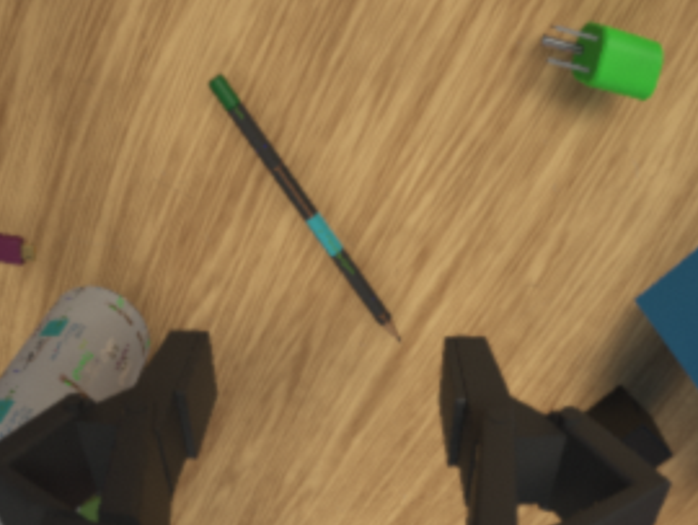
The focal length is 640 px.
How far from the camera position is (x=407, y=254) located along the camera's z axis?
28.0 centimetres

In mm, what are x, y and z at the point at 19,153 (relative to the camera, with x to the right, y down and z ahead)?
(-150, -49, 259)

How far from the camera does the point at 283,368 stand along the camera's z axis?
308 mm

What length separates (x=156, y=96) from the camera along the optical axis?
24.9 cm

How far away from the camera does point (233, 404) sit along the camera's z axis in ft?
1.045

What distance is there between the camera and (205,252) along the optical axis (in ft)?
0.919

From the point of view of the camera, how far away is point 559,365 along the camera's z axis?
307mm

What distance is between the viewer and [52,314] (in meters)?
0.262

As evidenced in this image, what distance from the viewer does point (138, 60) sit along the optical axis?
242 mm
